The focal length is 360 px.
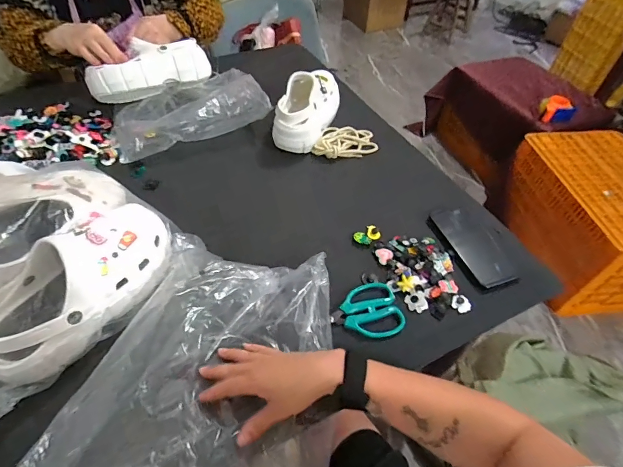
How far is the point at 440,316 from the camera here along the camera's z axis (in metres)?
0.53

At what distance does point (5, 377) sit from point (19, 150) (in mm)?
519

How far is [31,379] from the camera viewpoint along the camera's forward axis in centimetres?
40.4

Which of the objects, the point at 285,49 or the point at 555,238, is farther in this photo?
the point at 555,238

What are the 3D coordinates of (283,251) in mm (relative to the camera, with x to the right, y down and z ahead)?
(-55, 36, 711)

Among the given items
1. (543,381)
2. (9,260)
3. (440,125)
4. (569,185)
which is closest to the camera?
(9,260)

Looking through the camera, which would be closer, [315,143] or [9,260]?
[9,260]

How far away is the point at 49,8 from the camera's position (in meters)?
0.92

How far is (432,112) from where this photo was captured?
2.02 meters

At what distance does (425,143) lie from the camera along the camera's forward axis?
6.665 feet

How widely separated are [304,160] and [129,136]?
1.229 feet

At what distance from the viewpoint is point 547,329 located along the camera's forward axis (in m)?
1.36

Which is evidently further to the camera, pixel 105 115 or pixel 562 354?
pixel 562 354

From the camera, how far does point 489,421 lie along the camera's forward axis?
35.4cm

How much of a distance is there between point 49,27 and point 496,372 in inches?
55.33

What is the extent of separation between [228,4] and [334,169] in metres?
1.02

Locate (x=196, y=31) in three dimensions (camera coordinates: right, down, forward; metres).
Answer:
(-0.302, -0.534, 0.947)

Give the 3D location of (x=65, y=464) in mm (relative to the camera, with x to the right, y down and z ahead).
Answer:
(-253, 237, 369)

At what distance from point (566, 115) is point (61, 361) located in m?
1.90

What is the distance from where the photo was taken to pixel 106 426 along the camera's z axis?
1.302ft

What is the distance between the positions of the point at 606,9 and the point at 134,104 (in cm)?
260.7

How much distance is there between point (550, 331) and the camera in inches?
53.29

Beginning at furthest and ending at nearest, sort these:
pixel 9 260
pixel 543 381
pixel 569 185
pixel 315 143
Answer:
pixel 569 185 > pixel 543 381 > pixel 315 143 > pixel 9 260
